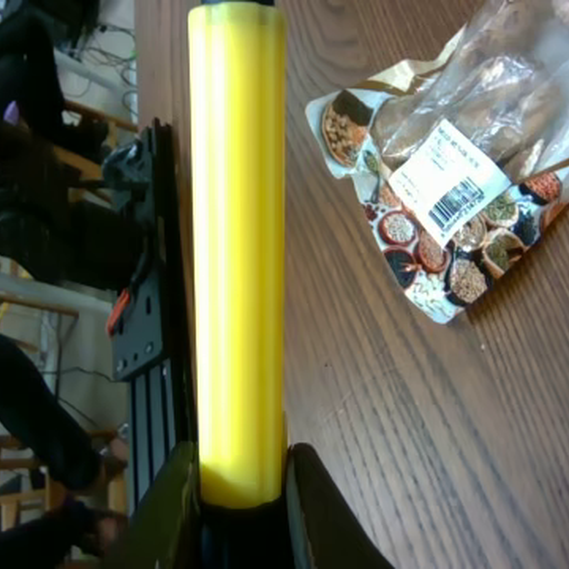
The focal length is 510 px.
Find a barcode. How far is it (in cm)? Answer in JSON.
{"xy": [465, 196], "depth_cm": 22.4}
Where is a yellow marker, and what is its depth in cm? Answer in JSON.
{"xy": [236, 29], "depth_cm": 7.1}
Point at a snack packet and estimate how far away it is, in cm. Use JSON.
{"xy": [471, 136], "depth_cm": 22.8}
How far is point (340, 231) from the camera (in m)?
0.310
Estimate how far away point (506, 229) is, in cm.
21.2
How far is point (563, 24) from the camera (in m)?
0.208
